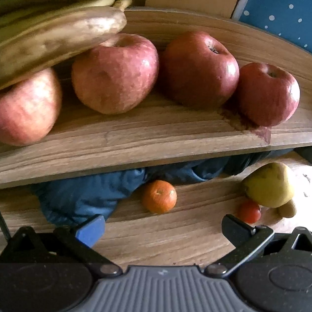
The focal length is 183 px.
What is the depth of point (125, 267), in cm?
15.6
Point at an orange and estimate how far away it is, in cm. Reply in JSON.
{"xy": [159, 196], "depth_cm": 16.6}
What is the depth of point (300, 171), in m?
0.235
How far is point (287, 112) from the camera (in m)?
0.127
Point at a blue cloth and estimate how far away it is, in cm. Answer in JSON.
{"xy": [82, 195], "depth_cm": 14.0}
